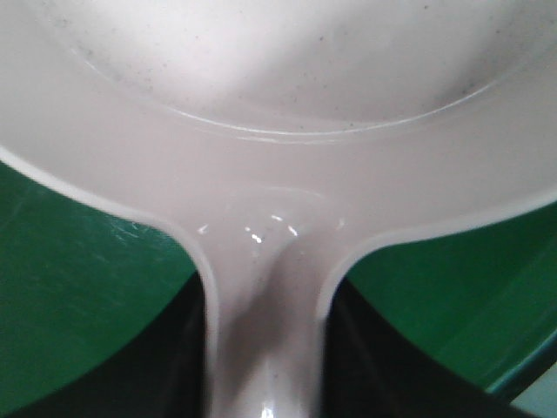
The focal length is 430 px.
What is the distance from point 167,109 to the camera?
0.153 m

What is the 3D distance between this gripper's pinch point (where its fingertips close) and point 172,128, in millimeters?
66

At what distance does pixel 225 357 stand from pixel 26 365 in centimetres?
19.7

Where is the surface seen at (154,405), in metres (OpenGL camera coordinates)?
(-0.015, -0.030, -0.060)

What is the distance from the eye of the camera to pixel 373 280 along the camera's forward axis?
188mm

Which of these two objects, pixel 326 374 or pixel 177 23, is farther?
pixel 177 23

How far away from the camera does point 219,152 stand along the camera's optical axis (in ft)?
0.463

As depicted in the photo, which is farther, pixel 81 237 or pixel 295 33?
pixel 81 237

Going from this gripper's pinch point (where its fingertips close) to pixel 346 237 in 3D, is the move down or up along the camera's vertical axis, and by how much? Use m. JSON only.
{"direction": "up", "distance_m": 0.019}

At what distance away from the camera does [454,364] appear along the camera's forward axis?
19.8 centimetres

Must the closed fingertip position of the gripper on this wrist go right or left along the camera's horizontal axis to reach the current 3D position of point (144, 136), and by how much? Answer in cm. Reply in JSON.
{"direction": "left", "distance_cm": 3.7}

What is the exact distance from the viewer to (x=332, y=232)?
0.351ft

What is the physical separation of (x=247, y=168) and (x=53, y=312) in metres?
0.141

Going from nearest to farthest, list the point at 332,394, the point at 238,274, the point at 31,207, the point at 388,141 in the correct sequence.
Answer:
1. the point at 332,394
2. the point at 238,274
3. the point at 388,141
4. the point at 31,207

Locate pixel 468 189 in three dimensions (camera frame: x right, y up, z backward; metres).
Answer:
(0.049, 0.000, -0.105)

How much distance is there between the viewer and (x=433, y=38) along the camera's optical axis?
141mm

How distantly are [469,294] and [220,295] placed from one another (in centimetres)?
13.4

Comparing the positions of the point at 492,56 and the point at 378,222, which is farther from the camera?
the point at 492,56

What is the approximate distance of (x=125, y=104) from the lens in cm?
14.6

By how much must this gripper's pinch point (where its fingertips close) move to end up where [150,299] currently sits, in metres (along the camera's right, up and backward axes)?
(-0.054, -0.021, -0.081)

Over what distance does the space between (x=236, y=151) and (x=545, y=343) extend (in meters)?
0.159

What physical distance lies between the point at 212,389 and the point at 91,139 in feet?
0.251

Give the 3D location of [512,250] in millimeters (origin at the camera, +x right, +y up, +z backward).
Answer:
(101, -25, -178)

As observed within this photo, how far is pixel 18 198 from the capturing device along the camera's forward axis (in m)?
0.189

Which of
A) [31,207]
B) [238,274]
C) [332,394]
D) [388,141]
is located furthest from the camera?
[31,207]

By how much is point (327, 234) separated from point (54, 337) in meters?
0.172

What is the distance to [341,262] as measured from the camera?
0.097 meters
